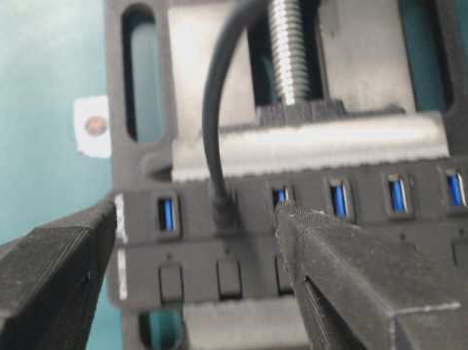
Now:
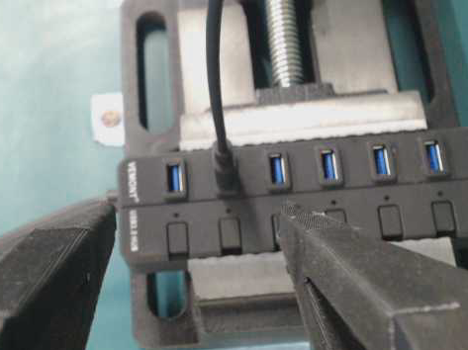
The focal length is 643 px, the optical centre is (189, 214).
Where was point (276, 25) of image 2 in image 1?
[279, 29]
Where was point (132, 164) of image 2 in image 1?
[119, 197]
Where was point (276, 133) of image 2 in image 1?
[280, 162]
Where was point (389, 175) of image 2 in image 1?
[406, 211]
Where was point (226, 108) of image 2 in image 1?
[223, 131]
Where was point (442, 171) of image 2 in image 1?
[465, 206]
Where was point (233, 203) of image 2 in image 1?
[232, 242]
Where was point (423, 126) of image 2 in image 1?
[445, 153]
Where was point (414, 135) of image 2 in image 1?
[434, 165]
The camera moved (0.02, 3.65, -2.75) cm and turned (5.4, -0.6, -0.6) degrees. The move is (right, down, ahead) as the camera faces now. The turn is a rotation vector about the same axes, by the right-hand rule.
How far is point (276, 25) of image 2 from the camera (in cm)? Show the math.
Same point in image 1: (279, 29)
Lens distortion: small
Corrected for the turn = (279, 29) rotated by (-5.4, 0.6, 0.6) degrees = (285, 94)
Disparity in y = 94 - 25 = 69 px
Pixels from centre = 94 - 214 = -120 px
Depth = (focal length × move down - pixels from centre × move ahead) / disparity = (643 × 3.65 - (-120) × (-2.75)) / 69 = (2346.95 - 330) / 69 = 2016.95 / 69 = 29.2 cm
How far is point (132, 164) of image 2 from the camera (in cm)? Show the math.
Same point in image 1: (119, 197)
Lens distortion: small
Corrected for the turn = (119, 197) rotated by (-5.4, 0.6, 0.6) degrees = (126, 257)
Disparity in y = 257 - 164 = 93 px
Pixels from centre = 257 - 214 = 43 px
Depth = (focal length × move down - pixels from centre × move ahead) / disparity = (643 × 3.65 - 43 × (-2.75)) / 93 = (2346.95 - (-118.25)) / 93 = 2465.2 / 93 = 26.5 cm
